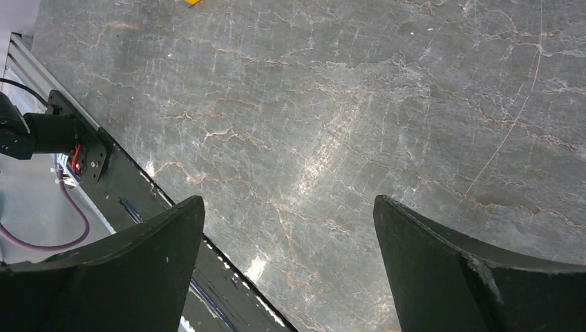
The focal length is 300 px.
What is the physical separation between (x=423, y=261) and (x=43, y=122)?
54.9cm

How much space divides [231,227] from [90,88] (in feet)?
1.14

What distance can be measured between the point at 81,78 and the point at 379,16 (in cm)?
48.7

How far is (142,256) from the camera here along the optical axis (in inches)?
3.42

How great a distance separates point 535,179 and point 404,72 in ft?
0.41

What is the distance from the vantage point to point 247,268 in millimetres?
344

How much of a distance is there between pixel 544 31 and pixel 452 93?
6.6cm

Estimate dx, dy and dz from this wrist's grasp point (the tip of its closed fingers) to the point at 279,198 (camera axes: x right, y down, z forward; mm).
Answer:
(-11, 16, 167)

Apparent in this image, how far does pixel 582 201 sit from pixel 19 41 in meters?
0.88

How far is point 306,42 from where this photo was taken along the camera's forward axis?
11.45 inches

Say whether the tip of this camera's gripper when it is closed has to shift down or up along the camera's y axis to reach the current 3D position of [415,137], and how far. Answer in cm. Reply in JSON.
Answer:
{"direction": "up", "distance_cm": 4.1}

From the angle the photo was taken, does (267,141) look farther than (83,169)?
No

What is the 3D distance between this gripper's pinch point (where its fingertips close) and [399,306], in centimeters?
6.7

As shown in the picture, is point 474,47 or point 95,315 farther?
point 474,47

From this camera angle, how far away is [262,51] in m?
0.32

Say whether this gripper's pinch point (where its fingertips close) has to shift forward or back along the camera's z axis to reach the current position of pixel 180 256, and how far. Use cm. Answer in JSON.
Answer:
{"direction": "back", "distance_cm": 3.3}

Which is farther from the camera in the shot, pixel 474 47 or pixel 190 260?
pixel 474 47

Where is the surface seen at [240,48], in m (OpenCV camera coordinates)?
(-0.057, -0.132, 0.330)

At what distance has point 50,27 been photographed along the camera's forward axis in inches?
21.00

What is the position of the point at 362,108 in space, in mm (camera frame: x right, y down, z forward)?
(64, -52, 268)

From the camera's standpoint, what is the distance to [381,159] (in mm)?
263

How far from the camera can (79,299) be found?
0.203ft

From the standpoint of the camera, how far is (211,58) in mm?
351

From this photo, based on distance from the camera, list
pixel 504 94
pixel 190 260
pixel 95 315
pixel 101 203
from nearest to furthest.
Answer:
1. pixel 95 315
2. pixel 190 260
3. pixel 504 94
4. pixel 101 203

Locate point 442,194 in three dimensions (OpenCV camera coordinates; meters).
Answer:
(0.122, 0.022, 0.241)

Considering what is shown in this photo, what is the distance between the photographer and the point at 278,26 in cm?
30.5

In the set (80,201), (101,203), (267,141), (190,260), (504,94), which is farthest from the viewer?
(80,201)
